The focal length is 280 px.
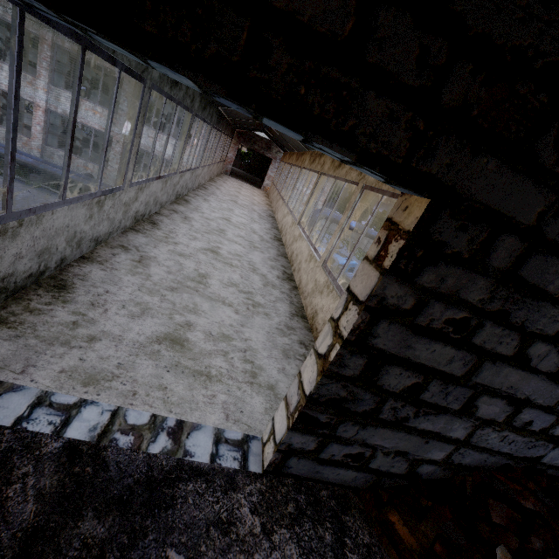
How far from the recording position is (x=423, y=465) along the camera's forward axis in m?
2.26

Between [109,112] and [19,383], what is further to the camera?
[109,112]

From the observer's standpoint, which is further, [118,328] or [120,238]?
[120,238]

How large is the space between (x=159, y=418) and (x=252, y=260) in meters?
4.37

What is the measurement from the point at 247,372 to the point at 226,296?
1.57m

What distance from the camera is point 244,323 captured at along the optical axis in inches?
153

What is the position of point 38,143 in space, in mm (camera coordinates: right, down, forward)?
(-15107, -8527, 17547)

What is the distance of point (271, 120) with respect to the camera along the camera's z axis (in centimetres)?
119

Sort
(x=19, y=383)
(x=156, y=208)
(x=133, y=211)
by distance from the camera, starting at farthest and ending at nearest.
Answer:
(x=156, y=208) → (x=133, y=211) → (x=19, y=383)

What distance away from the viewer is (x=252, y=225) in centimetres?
924

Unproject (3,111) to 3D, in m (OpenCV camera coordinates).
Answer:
(-24.00, -14.64, 24.34)

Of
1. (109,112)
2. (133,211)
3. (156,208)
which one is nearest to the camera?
(109,112)

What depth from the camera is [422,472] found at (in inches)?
90.6

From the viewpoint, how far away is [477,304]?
165 cm

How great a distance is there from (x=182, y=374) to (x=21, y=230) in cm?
191

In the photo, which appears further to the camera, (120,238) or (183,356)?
(120,238)

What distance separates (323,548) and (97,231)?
4287 mm

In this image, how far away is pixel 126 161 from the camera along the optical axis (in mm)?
4066

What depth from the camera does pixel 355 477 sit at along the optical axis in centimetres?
225

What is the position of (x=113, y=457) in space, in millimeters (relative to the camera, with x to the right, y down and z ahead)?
(-1083, 1163, 1829)

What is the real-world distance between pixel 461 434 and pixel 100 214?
4671 millimetres

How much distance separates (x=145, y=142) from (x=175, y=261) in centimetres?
1745

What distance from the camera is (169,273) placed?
424 centimetres
